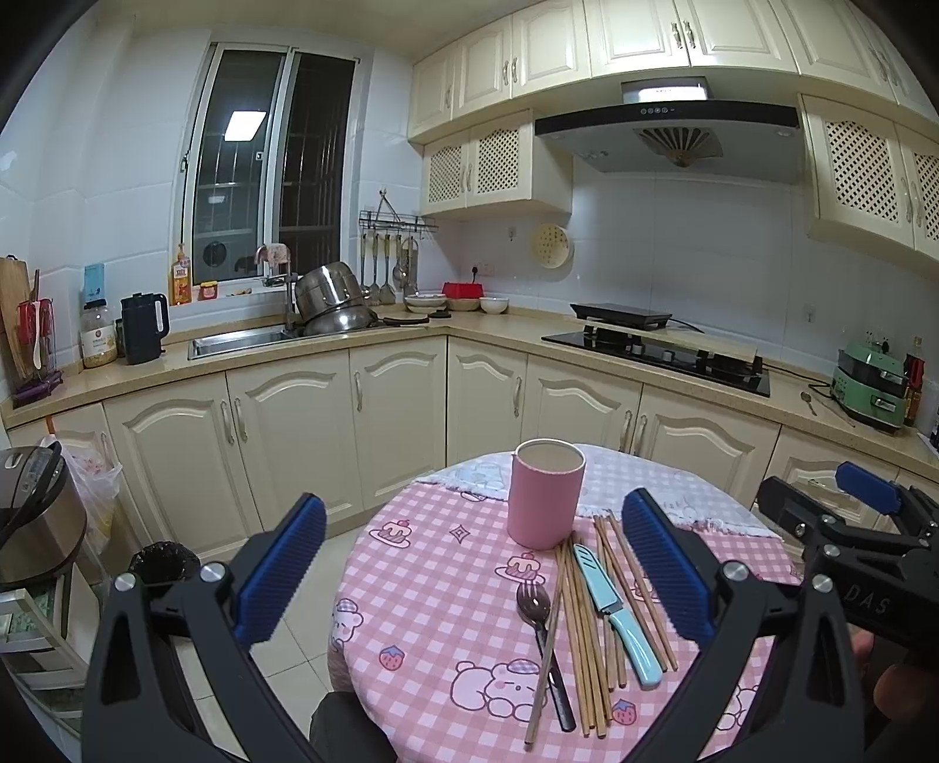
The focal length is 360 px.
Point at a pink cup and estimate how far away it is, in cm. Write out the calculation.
Location: (546, 499)
Endpoints: (509, 490), (579, 498)
Size in the image = √((579 - 509)² + (498 - 490)²) = 70 px
Physical size ≈ 7.9 cm
Distance from the camera = focal length · physical size / size in the image = 360 · 7.9 / 70 = 40.6 cm
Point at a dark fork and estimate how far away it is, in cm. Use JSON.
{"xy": [540, 634], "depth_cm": 27.3}
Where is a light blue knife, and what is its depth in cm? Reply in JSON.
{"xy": [614, 614], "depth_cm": 28.1}
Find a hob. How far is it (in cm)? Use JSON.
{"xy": [658, 353], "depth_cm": 103.3}
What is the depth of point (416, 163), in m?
1.699
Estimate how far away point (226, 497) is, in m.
0.950
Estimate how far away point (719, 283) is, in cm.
112.0
